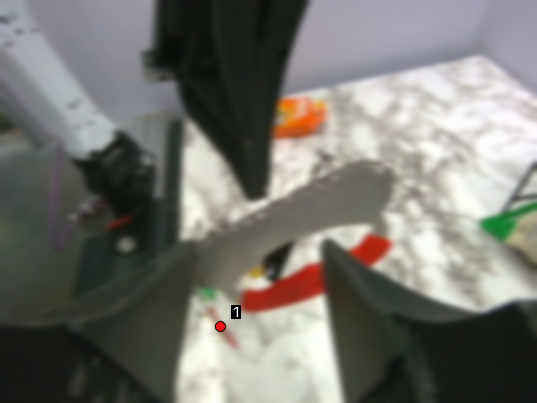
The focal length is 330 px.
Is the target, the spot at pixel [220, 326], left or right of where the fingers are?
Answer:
left
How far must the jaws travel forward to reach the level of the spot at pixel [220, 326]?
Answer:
68 mm
